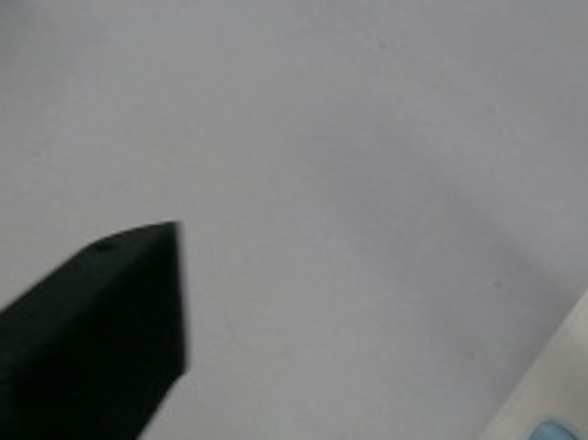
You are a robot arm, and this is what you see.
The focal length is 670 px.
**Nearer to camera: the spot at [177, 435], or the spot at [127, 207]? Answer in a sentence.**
I'd say the spot at [177, 435].

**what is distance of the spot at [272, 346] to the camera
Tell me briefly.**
21.9 centimeters from the camera.

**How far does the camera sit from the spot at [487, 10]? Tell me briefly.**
Close to 23.3 centimeters.

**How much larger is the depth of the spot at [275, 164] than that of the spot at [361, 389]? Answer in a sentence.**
The spot at [275, 164] sits 4.5 centimeters further back.

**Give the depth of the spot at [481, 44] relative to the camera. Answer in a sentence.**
The spot at [481, 44] sits about 22.9 centimeters away.

